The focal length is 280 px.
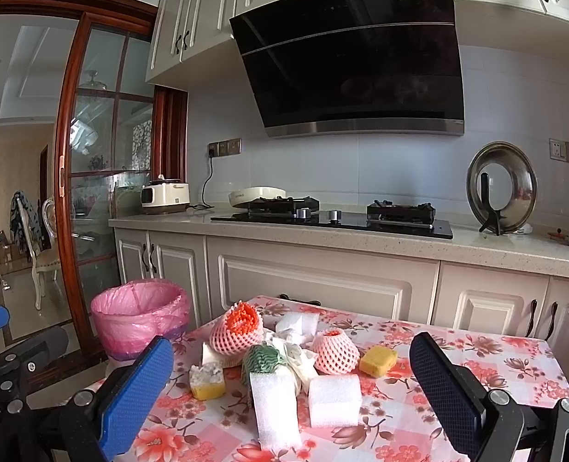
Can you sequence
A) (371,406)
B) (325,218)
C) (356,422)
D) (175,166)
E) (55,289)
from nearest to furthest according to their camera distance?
(356,422) → (371,406) → (325,218) → (175,166) → (55,289)

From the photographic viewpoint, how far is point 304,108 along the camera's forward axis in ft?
3.854

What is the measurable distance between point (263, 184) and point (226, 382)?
3.932 feet

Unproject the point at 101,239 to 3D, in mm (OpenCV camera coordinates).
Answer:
(-1107, 27, 1464)

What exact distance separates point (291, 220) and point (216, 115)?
1092 mm

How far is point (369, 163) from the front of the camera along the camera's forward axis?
1.206 metres

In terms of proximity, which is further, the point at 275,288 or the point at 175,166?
the point at 175,166

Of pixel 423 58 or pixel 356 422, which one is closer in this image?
pixel 356 422

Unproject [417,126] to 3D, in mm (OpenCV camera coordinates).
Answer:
(521, -427, 996)

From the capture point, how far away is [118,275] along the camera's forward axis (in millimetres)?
1558

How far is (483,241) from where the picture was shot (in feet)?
1.947

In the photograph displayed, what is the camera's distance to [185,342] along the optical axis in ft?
1.799

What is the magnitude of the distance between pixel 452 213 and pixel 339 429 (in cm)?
102.0

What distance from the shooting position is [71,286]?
4.047 ft

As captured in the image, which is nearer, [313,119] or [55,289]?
[313,119]

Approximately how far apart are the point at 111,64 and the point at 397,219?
1.839 m

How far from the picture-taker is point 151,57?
1382 mm

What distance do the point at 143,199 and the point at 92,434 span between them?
5.276 ft

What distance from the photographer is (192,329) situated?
109.6cm

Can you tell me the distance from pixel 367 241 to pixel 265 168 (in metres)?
0.964

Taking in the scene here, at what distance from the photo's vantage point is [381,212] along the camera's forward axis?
2.798 feet

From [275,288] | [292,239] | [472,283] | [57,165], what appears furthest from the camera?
[57,165]

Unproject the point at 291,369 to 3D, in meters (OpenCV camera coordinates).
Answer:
(0.009, 0.191, 0.360)
